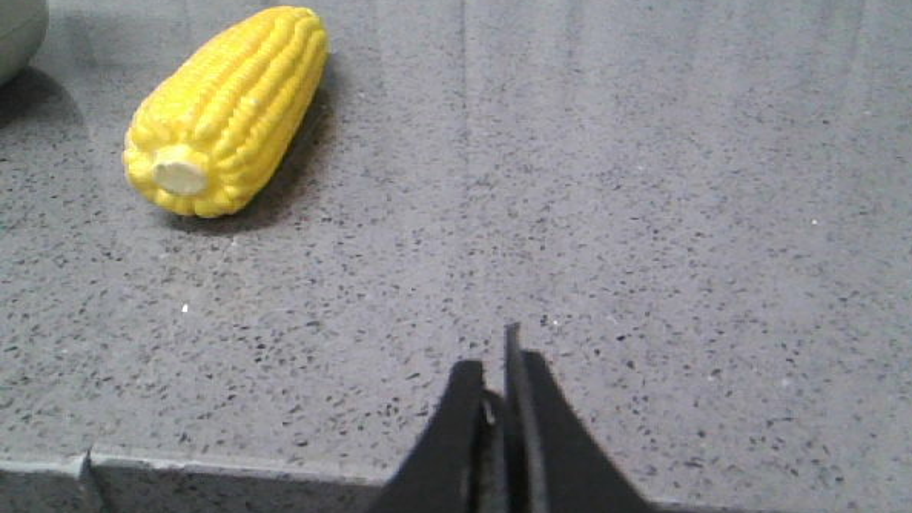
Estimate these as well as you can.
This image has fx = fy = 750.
TCP to the corn at pixel [209, 137] along tool axis (millimeters) = 150
the corn at pixel [209, 137] side relative to gripper (left/right) = left
